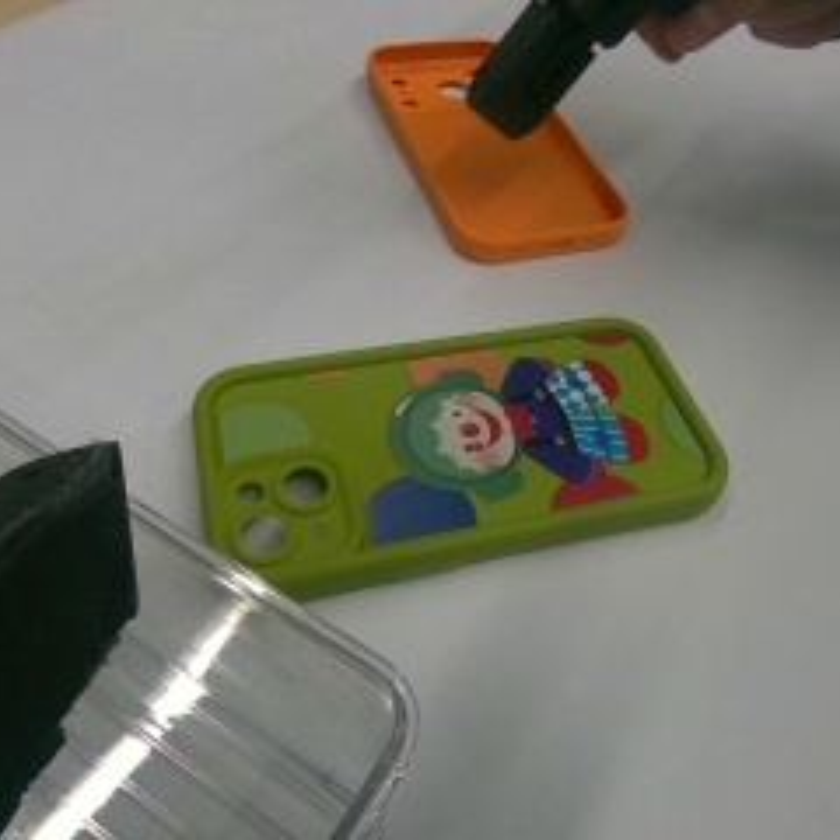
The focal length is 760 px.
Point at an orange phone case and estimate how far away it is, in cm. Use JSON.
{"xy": [523, 197], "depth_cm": 32.1}
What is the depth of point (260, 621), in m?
0.195
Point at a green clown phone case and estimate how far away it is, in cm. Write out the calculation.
Pixel: (411, 460)
Opposite edges: (204, 494), (698, 412)
Size in pixels = sqrt((698 - 204)^2 + (494 - 412)^2) = 501 px
True size: about 14.9 cm
Distance = focal length * true size / size in pixels = 760 * 14.9 / 501 = 22.6 cm
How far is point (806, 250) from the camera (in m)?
0.320
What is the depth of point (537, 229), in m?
0.308
